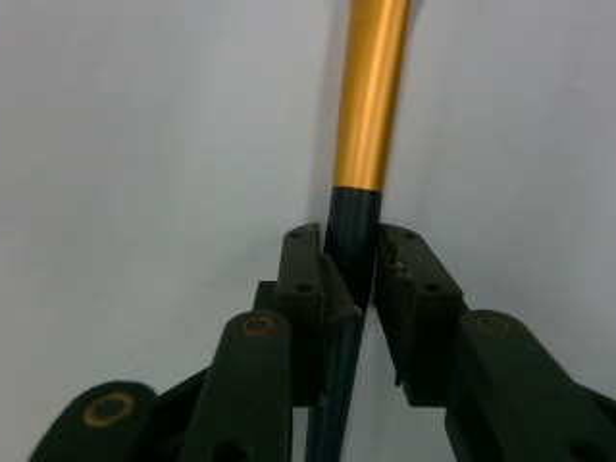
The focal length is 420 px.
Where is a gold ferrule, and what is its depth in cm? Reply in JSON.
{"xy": [364, 126], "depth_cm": 8.8}
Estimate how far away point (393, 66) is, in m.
0.09
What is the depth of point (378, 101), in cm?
8.8
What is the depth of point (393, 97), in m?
0.09
